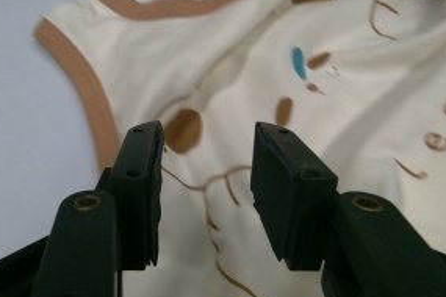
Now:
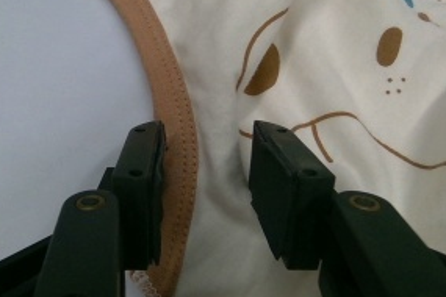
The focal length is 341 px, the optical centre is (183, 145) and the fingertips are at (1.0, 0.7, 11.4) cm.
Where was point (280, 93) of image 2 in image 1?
[202, 150]
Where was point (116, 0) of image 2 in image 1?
[76, 83]
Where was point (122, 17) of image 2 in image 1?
[80, 96]
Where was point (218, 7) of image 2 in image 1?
[144, 85]
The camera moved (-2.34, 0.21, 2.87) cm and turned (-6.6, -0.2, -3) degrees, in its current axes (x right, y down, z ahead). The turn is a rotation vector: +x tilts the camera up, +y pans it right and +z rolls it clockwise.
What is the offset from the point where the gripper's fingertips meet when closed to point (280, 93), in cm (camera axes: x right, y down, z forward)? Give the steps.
In image 1: (202, 150)
Lens distortion: small
With the camera's turn undone = (202, 150) rotated by (6.6, 0.2, 3) degrees = (204, 112)
Parallax in x = 204 − 280 = -76 px
Pixels from centre = 204 − 183 = 21 px
Depth = (focal length × move right − pixels from centre × move ahead) / parallax = (341 × (-2.34) − 21 × 2.87) / (-76) = (-797.94 − 60.27) / (-76) = -858.21 / (-76) = 11.3 cm
Right of the camera = (x − centre x) × depth / focal length = (280 − 183) × 11.3 / 341 = 3.2 cm
Down from the camera = (y − centre y) × depth / focal length = (93 − 145) × 11.3 / 341 = -1.7 cm
Offset = (right, down, depth) − fingertips = (3.2, -1.7, 11.3) − (1.0, 0.7, 11.4) = (2.2, -2.4, -0.1) cm
Between the fingers? no
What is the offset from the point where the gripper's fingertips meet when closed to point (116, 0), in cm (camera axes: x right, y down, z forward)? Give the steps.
In image 1: (76, 83)
Lens distortion: small
With the camera's turn undone = (76, 83) rotated by (6.6, 0.2, 3) degrees = (79, 36)
Parallax in x = 79 − 116 = -37 px
Pixels from centre = 79 − 183 = -104 px
Depth = (focal length × move right − pixels from centre × move ahead) / parallax = (341 × (-2.34) − (-104) × 2.87) / (-37) = (-797.94 − (-298.48)) / (-37) = -499.46 / (-37) = 13.5 cm
Right of the camera = (x − centre x) × depth / focal length = (116 − 183) × 13.5 / 341 = -2.7 cm
Down from the camera = (y − centre y) × depth / focal length = (0 − 145) × 13.5 / 341 = -5.7 cm
Offset = (right, down, depth) − fingertips = (-2.7, -5.7, 13.5) − (1.0, 0.7, 11.4) = (-3.7, -6.4, 2.1) cm
Between the fingers? no
